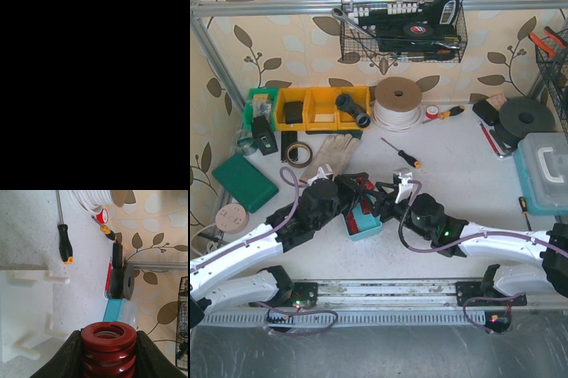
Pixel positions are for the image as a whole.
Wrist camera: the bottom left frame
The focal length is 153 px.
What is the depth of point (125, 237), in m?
0.761
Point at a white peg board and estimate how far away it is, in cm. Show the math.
Position in the image: (25, 312)
Opposite edges: (30, 269), (35, 359)
Apparent span = √((35 − 30)² + (359 − 269)²) = 90 px
True span ≈ 16.6 cm
Depth = focal length × true span / apparent span = 153 × 16.6 / 90 = 28.2 cm
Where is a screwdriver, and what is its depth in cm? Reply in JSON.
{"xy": [64, 246], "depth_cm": 38.0}
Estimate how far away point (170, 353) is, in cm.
68.1
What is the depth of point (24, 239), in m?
0.298
